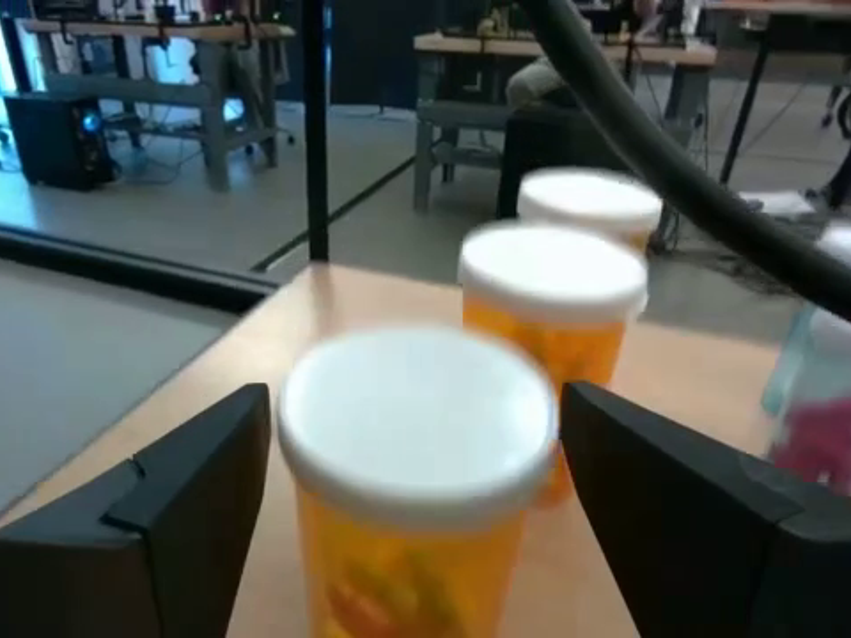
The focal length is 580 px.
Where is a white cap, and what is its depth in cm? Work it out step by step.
Location: (419, 422)
Endpoints: (279, 427), (557, 427)
Size in pixels = 557 - 279 = 278 px
True size ~ 4.3 cm
Depth = focal length * true size / size in pixels = 580 * 4.3 / 278 = 9.0 cm
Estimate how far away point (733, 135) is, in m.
2.83
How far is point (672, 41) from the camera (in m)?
2.39
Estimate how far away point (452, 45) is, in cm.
243.2
